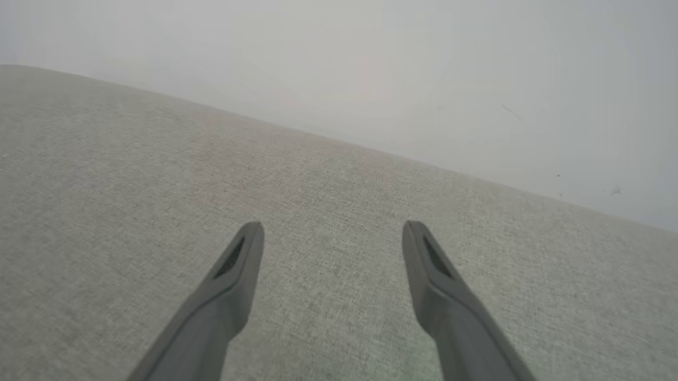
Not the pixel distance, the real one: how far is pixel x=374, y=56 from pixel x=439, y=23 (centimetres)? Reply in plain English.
Straight line: 8.3 centimetres.
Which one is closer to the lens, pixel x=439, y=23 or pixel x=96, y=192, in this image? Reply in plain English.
Pixel x=96, y=192.
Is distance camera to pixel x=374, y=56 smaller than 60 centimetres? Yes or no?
yes
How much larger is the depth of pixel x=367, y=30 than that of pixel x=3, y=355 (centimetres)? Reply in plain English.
It's 28.6 centimetres farther away.
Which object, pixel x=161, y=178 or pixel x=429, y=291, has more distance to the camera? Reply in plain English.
Pixel x=161, y=178 is the farther one.
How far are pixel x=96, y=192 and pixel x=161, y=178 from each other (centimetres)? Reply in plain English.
Estimated: 3.8 centimetres.
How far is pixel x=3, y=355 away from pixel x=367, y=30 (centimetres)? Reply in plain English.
Straight line: 41.8 centimetres.
